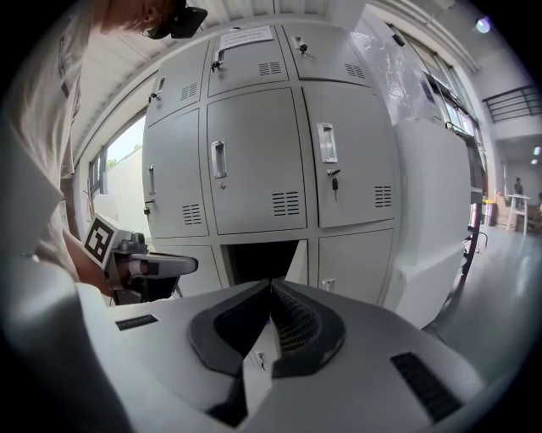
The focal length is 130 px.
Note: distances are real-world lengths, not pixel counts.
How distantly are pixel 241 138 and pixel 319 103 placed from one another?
0.236 meters

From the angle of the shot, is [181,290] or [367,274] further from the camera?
[181,290]

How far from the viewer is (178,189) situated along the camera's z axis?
354mm

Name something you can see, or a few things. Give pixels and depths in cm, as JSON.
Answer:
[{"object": "grey lockers", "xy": [253, 126], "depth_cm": 31.0}]

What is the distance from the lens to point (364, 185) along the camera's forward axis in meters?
0.298

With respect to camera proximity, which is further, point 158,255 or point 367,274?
point 367,274

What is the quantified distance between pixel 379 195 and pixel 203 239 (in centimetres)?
54.8

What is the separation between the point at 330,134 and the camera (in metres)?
0.278

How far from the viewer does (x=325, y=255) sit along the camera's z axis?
1.147ft

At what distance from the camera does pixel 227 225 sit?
0.360 m

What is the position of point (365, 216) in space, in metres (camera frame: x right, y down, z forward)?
(0.262, -0.003, 0.311)

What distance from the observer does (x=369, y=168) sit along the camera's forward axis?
0.289m

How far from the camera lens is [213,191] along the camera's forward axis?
34.7 centimetres

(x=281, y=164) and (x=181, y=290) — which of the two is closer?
(x=281, y=164)

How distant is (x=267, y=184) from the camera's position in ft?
1.094

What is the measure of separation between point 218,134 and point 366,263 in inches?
23.76

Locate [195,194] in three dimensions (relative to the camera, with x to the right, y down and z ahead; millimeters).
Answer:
(-233, -68, 353)

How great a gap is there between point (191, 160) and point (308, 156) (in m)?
0.344
